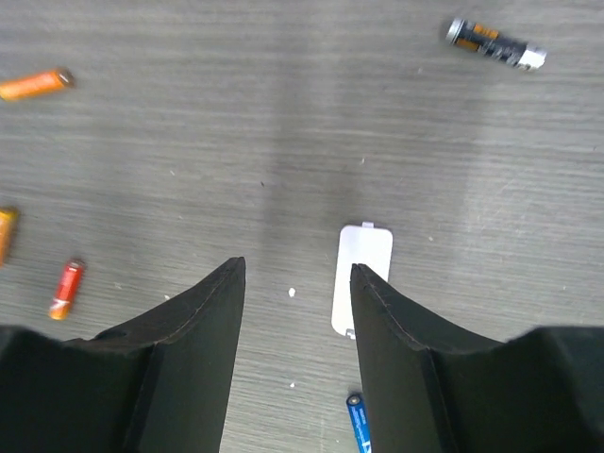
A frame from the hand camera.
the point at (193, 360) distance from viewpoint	8.2 centimeters
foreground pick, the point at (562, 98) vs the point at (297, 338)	the point at (562, 98)
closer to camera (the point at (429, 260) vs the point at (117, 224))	the point at (429, 260)
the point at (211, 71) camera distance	19.0 centimeters
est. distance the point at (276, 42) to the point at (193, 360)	15.6 centimeters
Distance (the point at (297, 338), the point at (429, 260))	8.8 centimeters
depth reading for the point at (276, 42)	18.1 centimeters
